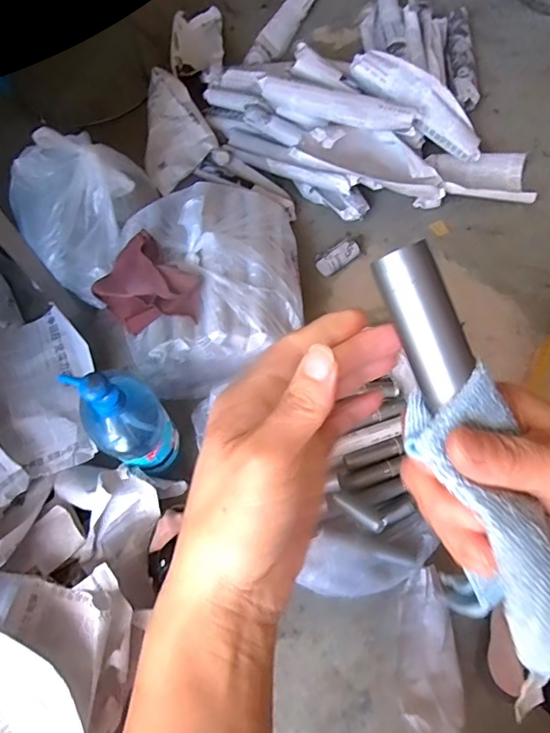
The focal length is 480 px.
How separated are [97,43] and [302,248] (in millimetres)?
591

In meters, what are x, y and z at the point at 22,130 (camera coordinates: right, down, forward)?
(-0.502, -0.469, 0.956)

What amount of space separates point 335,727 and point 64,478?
0.479 meters

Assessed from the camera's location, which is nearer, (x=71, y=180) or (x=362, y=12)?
(x=71, y=180)

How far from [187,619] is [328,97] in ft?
2.770

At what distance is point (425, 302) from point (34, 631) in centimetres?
60.6

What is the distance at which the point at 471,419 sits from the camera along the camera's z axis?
0.639 ft

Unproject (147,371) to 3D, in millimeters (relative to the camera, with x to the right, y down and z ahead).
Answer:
(-181, 8, 683)

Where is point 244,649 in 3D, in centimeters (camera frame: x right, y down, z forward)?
(-1.2, 11.5, 19.5)

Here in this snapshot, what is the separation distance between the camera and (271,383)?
218mm

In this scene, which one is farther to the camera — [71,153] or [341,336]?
[71,153]

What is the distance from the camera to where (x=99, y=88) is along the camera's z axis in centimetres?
99.5

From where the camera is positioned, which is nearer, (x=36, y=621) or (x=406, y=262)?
(x=406, y=262)

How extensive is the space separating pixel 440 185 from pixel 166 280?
50.3 centimetres

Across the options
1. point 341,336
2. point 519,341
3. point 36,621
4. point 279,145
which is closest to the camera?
point 341,336

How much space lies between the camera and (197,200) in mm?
703

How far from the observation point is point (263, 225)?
2.543 ft

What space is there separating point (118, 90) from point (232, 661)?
1118 mm

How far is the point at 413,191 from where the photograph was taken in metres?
0.823

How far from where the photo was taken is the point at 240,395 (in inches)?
8.51

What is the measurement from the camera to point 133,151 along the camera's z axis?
107.3 centimetres

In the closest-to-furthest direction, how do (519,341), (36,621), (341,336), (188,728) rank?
(188,728) < (341,336) < (36,621) < (519,341)

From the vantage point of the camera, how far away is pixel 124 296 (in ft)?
2.302
